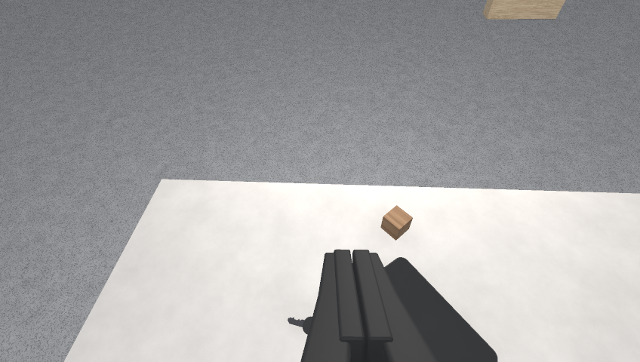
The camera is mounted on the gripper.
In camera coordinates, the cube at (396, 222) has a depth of 43 cm.
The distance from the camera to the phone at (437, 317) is 37 cm.
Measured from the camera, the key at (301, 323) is 37 cm away.
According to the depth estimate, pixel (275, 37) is 268 cm from the camera.
